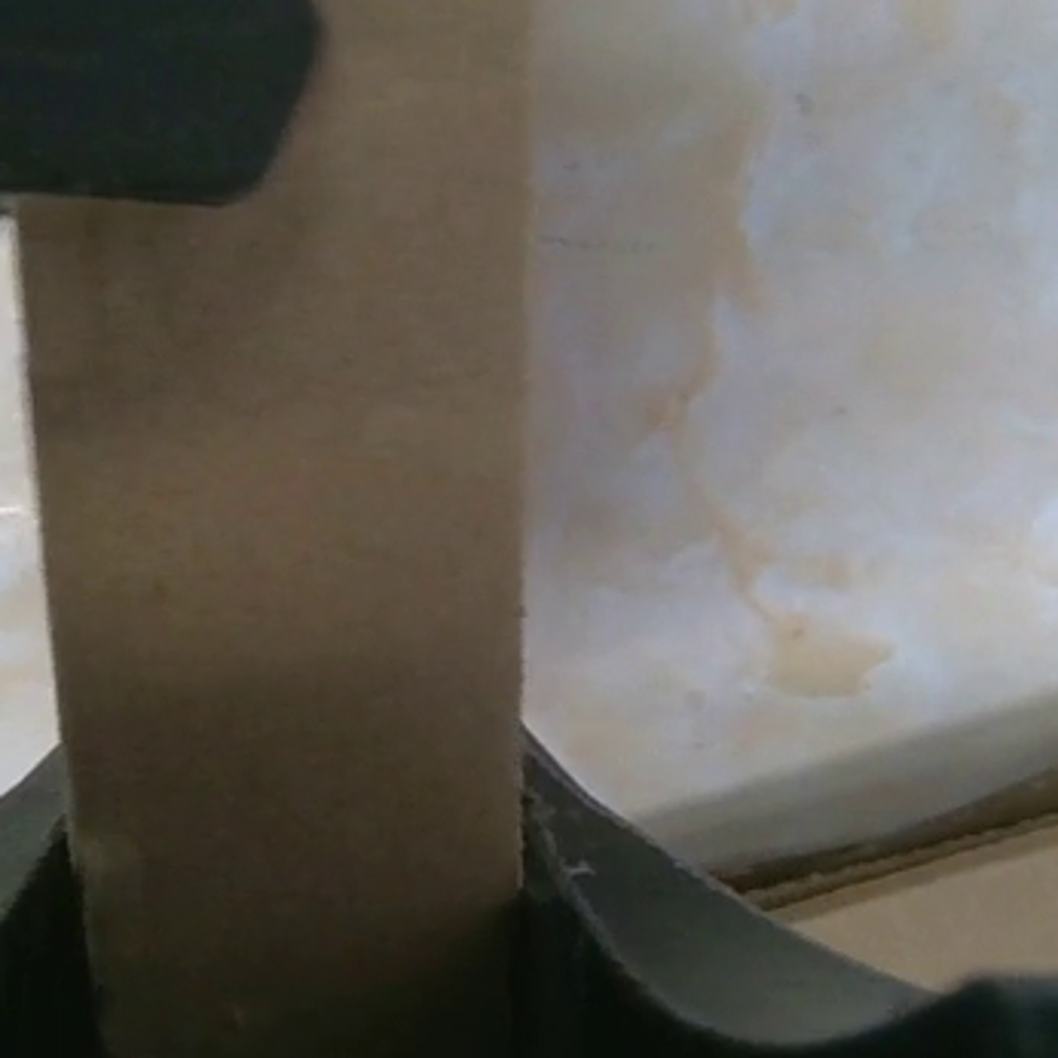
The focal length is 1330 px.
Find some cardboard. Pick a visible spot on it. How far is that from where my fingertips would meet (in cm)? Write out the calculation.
Where the fingertips would meet: pixel (308, 711), depth: about 14.9 cm
Cardboard: pixel (273, 337), depth: about 7.5 cm
Forward = object depth - fingertip depth = 7.5 - 14.9 = -7.4 cm
Right of the fingertips: about 0.0 cm
Down from the fingertips: about -3.1 cm
Straight-line distance = sqrt(forward^2 + right^2 + down^2) = sqrt((-7.4)^2 + 0.0^2 + (-3.1)^2) = 8.0 cm
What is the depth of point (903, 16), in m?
0.193
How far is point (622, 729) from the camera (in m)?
0.232
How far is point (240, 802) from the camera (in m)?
0.087
